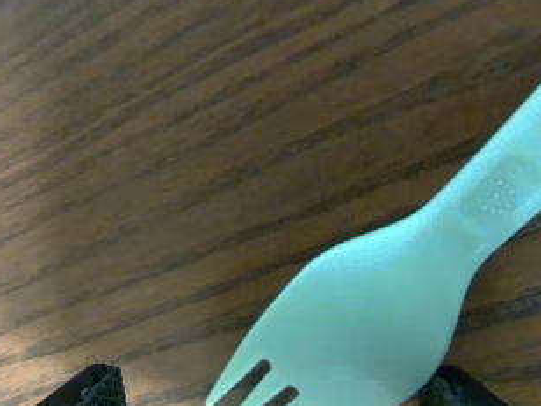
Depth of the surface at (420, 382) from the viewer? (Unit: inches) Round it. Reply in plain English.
Looks like 4 inches.

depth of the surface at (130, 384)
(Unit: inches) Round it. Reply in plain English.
It's roughly 5 inches from the lens.

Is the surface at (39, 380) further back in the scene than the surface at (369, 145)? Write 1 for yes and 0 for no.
1

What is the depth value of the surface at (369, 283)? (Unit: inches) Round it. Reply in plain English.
Roughly 4 inches.

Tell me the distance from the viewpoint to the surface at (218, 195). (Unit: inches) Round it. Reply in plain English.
I'd estimate 4 inches.

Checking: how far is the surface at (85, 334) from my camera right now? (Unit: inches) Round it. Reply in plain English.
Its depth is about 5 inches.

